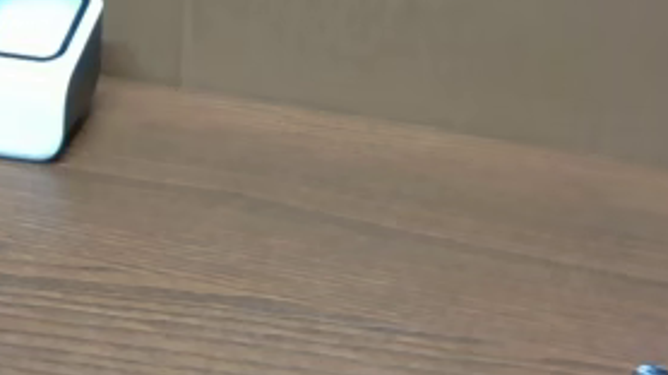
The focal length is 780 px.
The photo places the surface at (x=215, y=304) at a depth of 40.5 cm.
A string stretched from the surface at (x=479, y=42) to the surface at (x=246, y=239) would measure 25.7 cm.
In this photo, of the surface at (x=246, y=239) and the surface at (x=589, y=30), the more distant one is the surface at (x=589, y=30).
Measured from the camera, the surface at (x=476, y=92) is 62.2 cm away.
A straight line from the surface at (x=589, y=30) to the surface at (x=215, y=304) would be 35.7 cm long.
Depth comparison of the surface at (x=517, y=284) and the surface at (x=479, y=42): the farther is the surface at (x=479, y=42).
